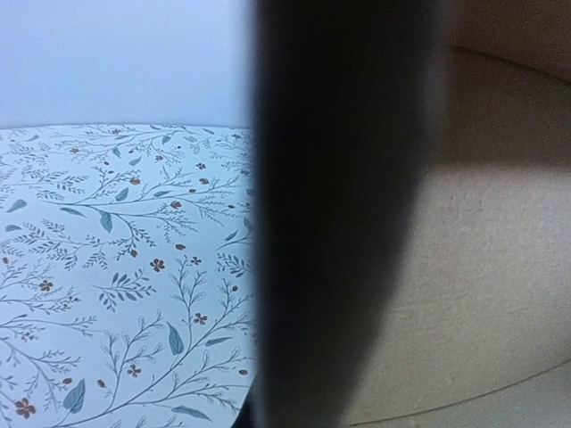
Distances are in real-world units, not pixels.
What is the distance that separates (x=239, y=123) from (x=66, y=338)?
0.529m

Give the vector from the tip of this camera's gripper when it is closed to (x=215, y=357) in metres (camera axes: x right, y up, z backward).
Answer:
(-0.064, -0.088, -0.169)

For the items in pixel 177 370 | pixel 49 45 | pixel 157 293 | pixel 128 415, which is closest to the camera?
pixel 128 415

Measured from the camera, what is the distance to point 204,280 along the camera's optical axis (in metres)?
0.325

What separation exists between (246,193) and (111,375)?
12.78 inches

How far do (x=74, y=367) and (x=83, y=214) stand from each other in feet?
0.631

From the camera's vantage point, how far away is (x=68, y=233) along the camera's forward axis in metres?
0.294

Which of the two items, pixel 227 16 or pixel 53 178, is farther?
pixel 227 16

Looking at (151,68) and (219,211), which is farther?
(151,68)

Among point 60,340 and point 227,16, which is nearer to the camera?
point 60,340

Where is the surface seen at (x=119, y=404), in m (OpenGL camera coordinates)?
(-0.136, -0.162, -0.193)

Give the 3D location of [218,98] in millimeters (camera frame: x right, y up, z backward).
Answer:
(-128, 220, -565)

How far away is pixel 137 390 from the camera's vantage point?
0.686 feet

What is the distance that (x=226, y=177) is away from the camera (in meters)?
0.481

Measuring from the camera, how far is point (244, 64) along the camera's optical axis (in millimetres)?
541

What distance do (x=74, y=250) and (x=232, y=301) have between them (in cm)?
18.8

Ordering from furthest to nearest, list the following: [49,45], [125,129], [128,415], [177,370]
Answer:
[125,129] > [49,45] > [177,370] > [128,415]

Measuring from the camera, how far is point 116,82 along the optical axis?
441 millimetres

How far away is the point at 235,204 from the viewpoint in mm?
442

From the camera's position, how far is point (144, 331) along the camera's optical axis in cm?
25.3

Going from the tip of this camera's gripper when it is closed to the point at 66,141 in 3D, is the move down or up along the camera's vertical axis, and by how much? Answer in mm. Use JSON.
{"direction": "up", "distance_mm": 165}

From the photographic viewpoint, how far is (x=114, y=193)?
1.205 ft

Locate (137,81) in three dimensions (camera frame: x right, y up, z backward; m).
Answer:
(-0.255, 0.225, -0.462)

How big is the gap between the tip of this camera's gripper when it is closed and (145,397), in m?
0.196

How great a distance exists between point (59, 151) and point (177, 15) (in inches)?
11.50

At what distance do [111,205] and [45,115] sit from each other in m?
0.258
